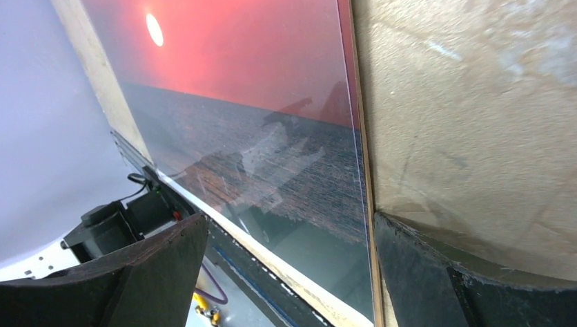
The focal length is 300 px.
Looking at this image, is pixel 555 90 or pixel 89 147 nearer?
pixel 555 90

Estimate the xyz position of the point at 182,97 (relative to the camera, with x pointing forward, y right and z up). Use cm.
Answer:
(27.2, -9.5, 6.0)

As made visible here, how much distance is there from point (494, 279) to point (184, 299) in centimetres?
10.4

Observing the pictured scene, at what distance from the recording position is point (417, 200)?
127 mm

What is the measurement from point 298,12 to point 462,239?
0.379ft

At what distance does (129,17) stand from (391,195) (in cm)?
29.1

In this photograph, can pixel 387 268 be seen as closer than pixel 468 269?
No

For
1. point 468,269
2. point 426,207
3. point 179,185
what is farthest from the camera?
point 179,185

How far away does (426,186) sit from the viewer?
12.0cm

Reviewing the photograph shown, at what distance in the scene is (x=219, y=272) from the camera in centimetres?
49.4

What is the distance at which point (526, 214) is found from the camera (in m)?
0.096

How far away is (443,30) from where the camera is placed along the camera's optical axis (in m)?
0.091

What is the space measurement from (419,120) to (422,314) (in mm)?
66

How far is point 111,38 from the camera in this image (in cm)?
36.3

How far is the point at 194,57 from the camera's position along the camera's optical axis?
0.220 meters

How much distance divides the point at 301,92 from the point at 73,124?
2.205 ft

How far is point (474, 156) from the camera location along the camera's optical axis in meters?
0.101

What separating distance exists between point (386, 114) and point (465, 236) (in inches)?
2.28

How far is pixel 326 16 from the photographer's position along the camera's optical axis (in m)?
0.119

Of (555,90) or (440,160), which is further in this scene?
(440,160)

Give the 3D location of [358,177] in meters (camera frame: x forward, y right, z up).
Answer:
(0.145, 0.034, -0.007)

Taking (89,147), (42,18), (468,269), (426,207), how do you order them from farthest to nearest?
(89,147) → (42,18) → (426,207) → (468,269)

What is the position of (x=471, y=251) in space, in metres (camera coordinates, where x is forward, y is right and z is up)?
(0.117, 0.074, -0.035)
